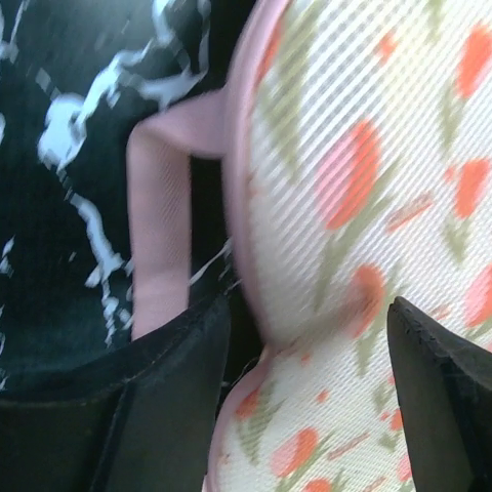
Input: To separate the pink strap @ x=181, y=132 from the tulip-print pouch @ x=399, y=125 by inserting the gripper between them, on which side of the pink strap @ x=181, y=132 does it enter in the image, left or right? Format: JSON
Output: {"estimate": "right"}
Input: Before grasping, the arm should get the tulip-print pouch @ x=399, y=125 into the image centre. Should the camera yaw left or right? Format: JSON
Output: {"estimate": "right"}
